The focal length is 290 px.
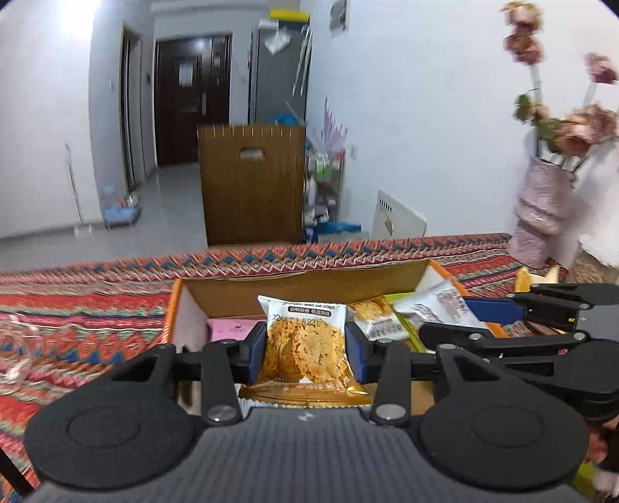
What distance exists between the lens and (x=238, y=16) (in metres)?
3.022

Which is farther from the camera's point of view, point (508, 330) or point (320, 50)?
point (320, 50)

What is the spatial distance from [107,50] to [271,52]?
5.274 feet

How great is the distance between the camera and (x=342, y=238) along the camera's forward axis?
1.610 m

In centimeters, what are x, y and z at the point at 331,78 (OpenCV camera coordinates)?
(18.1, -134.6, 186.8)

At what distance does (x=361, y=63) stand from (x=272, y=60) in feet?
4.132

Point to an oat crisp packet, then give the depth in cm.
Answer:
(304, 344), 13.3 cm

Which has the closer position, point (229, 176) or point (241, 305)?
point (241, 305)

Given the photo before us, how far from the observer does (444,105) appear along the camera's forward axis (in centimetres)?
88.1

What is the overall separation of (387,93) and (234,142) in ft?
2.707

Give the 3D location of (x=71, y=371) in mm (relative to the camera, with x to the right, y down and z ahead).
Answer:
(-272, 131, 231)

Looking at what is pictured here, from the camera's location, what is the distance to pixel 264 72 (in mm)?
2284

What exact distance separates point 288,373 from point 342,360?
26 millimetres

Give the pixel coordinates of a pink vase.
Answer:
(542, 201)

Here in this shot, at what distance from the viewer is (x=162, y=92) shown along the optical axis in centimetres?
335.8

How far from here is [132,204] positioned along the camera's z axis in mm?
2333

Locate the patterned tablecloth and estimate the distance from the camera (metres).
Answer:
(77, 310), 0.313 metres

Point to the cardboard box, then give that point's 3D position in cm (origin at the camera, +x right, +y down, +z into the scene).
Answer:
(302,284), at (-0.6, 3.2, 33.7)

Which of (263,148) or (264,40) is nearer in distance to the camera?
(263,148)

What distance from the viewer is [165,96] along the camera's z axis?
3405mm

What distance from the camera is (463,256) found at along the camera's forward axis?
0.530m
